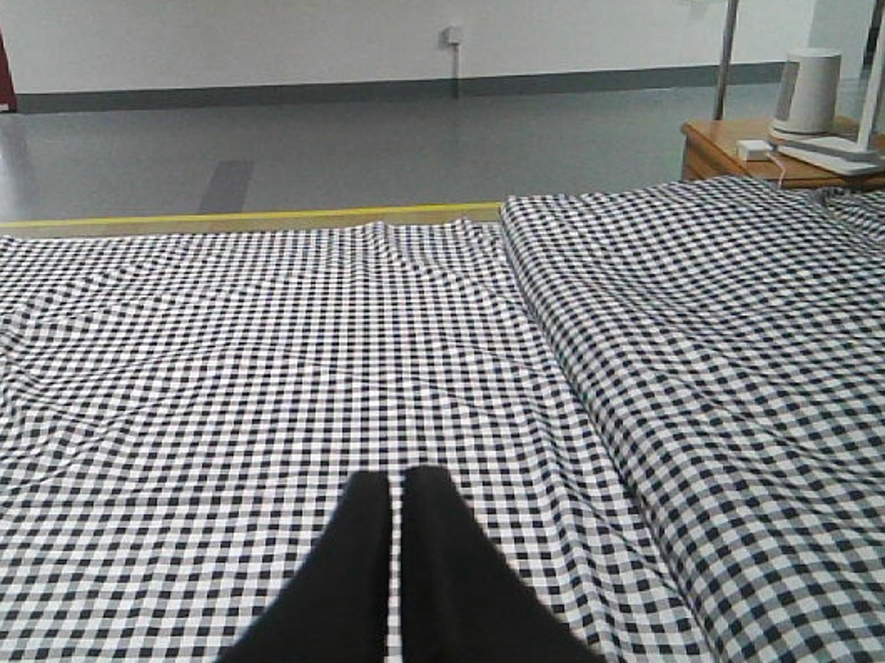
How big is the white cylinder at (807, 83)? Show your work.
Real size ≈ 17.7 cm
Edge pixels: (801, 133), (812, 48)
Size in pixels = √((812 − 801)² + (133 − 48)²) = 86 px
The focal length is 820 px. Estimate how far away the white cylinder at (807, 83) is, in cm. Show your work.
Depth = focal length × real size ÷ size in pixels = 820 × 17.7 ÷ 86 = 168.8 cm
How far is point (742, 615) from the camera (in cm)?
60.0
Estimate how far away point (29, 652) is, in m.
0.659
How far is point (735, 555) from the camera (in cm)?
63.3
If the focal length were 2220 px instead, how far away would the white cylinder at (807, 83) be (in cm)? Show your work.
Depth = focal length × real size ÷ size in pixels = 2220 × 17.7 ÷ 86 = 456.9 cm
